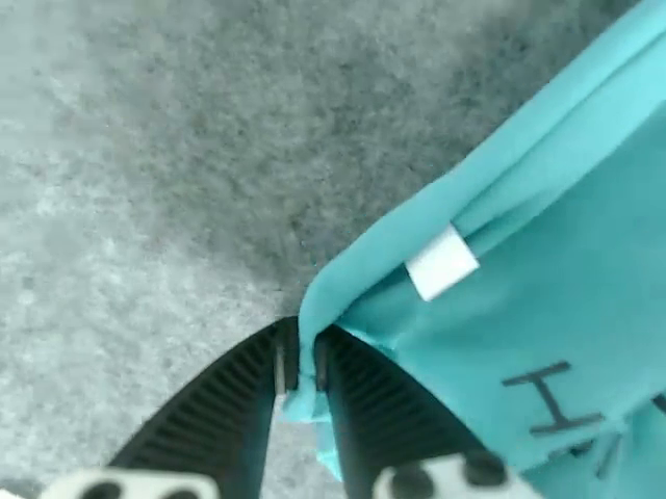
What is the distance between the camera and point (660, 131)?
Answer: That's 4.2 in.
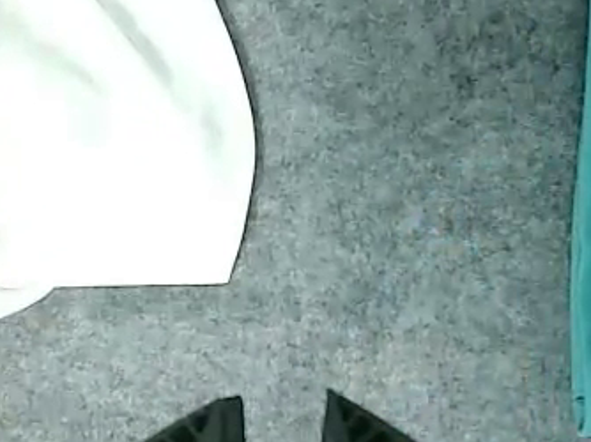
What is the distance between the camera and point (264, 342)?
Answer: That's 9.0 in.
